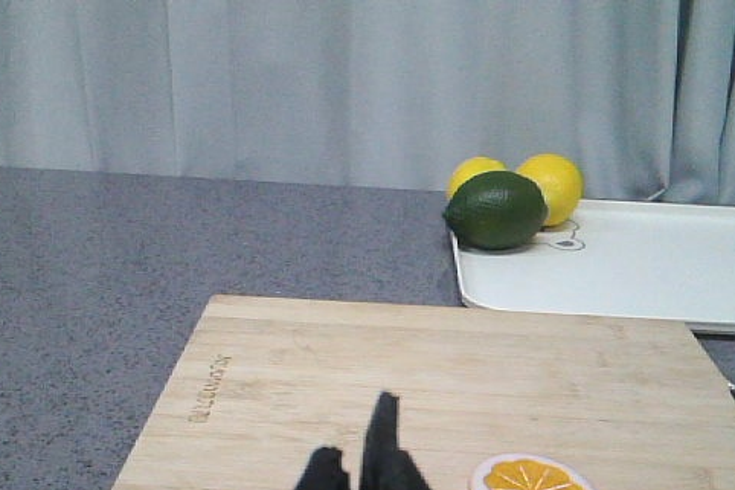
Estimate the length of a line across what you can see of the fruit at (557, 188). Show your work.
Real size ≈ 6.5 cm
Endpoints: (539, 154), (571, 215)
Size in the image = √((571 - 539)² + (215 - 154)²) = 69 px
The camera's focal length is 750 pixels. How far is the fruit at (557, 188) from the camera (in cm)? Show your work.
Distance = focal length · real size / size in the image = 750 · 6.5 / 69 = 70.7 cm
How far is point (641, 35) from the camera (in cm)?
73.1
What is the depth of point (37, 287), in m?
0.561
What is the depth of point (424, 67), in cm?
75.7
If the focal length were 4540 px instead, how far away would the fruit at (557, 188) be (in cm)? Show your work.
Distance = focal length · real size / size in the image = 4540 · 6.5 / 69 = 427.7 cm
